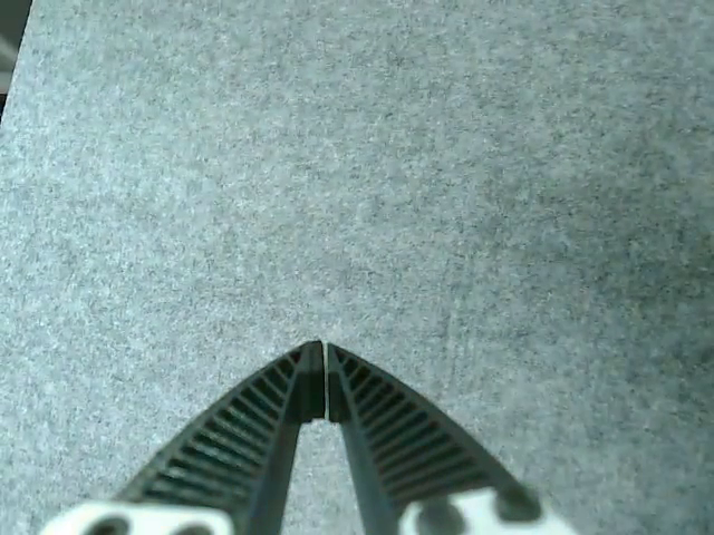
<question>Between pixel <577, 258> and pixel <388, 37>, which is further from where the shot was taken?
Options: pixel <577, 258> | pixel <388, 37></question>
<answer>pixel <388, 37></answer>
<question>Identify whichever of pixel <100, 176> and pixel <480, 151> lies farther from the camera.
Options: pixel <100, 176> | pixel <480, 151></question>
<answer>pixel <100, 176></answer>
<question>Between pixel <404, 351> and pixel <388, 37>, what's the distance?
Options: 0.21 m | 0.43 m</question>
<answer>0.21 m</answer>
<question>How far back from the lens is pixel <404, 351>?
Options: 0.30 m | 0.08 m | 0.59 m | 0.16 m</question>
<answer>0.30 m</answer>
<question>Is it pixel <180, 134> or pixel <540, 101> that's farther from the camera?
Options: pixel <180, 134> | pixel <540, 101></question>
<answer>pixel <180, 134></answer>
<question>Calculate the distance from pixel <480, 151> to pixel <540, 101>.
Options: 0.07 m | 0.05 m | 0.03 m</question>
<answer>0.05 m</answer>
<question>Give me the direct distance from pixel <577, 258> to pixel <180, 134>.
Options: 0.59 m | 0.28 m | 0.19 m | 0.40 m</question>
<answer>0.28 m</answer>
